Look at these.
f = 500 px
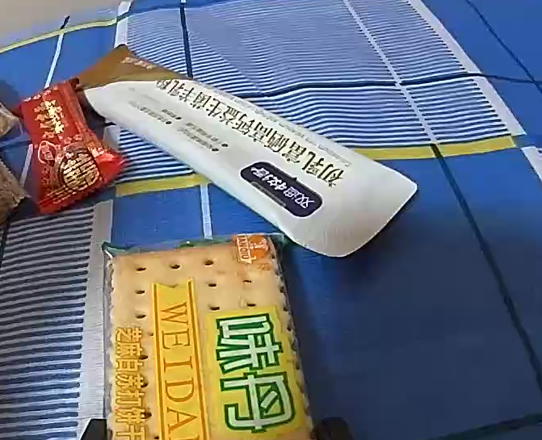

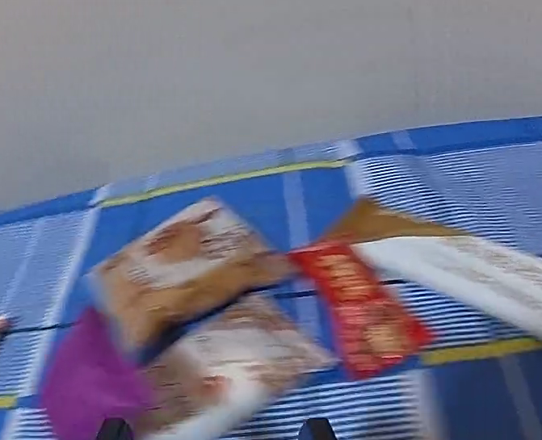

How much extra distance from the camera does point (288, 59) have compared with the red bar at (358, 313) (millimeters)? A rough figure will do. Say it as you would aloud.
One hundred fifty-seven millimetres.
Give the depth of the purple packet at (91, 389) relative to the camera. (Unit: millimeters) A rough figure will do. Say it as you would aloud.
One hundred forty-three millimetres.
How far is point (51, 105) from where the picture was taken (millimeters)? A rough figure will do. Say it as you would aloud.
Three hundred forty-nine millimetres.
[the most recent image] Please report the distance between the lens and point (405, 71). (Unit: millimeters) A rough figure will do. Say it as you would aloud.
Three hundred fifty-four millimetres.
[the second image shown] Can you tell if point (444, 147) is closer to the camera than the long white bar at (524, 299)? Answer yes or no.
No.
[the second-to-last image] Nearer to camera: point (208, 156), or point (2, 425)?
Point (2, 425).
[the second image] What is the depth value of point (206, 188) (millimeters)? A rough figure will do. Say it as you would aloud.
Three hundred eleven millimetres.
